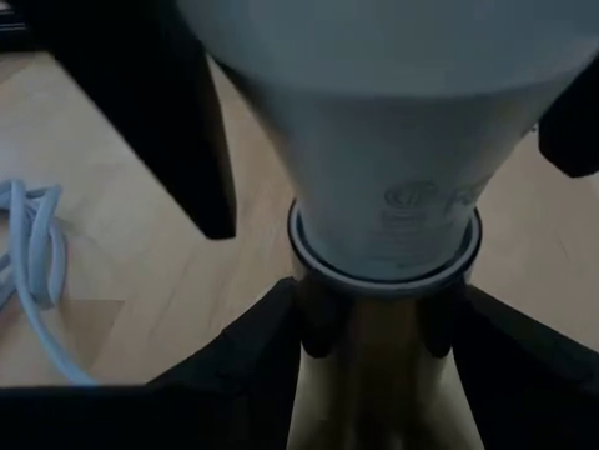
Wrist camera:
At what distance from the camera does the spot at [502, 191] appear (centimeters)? 20
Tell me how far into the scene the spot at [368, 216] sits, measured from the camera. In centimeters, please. 6
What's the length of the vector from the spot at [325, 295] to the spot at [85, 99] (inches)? 13
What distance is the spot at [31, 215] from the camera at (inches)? 8
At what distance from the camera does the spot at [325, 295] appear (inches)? 3
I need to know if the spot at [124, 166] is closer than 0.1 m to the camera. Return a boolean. False
